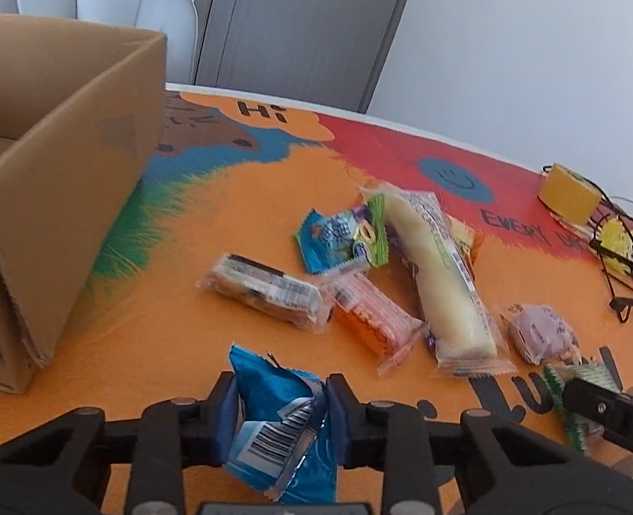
Q: So how far away from us is point (373, 311) in this picture? Measure in millimetres. Reply in plain English.
A: Point (373, 311) appears at a camera distance of 215 millimeters.
Q: Which is at less depth: point (190, 277) or point (70, 495)? Reply in plain English.
A: Of point (190, 277) and point (70, 495), the camera is closer to point (70, 495).
Q: Assess if point (630, 118) is at a larger distance from the camera than point (114, 472). Yes or no?
A: Yes.
Q: Point (564, 145) — depth? Measure in millimetres. Reply in plain English.
A: Looking through the camera, point (564, 145) is about 928 millimeters away.
Q: What's the range from the camera to point (154, 317)? Measure in millimetres. Reply in plain English.
A: Along the camera's viewing axis, point (154, 317) is 195 millimeters out.
